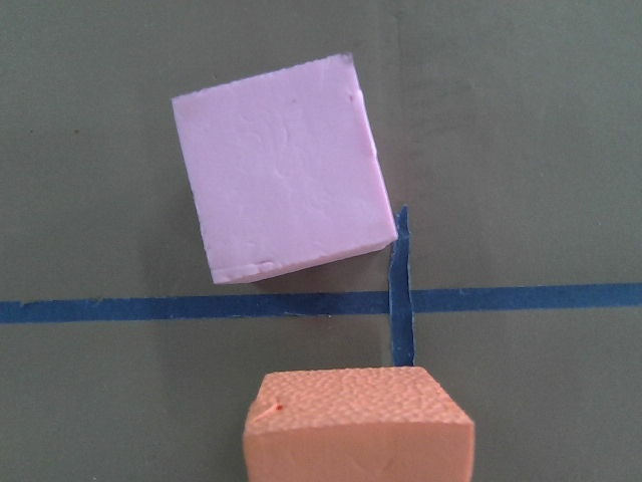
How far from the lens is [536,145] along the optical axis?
0.201 metres

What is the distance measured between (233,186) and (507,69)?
13.6 centimetres

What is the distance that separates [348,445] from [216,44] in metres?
0.176

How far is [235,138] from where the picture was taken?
14.8 cm

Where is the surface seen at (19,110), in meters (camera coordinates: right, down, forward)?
(-0.137, -0.060, 0.210)

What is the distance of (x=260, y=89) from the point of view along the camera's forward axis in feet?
0.486

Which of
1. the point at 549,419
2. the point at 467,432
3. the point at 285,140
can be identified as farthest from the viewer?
the point at 549,419

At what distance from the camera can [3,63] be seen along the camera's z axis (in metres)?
0.212

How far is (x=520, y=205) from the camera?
0.200 metres

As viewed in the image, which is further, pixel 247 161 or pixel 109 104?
pixel 109 104

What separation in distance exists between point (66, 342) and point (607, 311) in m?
0.232

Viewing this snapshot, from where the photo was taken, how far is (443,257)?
20.0 cm

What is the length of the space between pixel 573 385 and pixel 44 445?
22.7 cm

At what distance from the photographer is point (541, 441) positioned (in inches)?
7.62

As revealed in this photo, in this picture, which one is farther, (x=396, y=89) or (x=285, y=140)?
(x=396, y=89)

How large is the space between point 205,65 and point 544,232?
0.165m

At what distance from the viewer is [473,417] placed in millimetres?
195

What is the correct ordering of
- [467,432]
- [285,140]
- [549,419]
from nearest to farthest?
1. [467,432]
2. [285,140]
3. [549,419]

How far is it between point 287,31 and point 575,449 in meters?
0.217

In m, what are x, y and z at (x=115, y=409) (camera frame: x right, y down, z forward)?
(-0.088, 0.072, 0.200)

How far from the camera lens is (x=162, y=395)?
20.0 centimetres

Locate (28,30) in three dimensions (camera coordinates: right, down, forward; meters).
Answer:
(-0.134, -0.098, 0.213)

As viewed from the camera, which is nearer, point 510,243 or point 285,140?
point 285,140
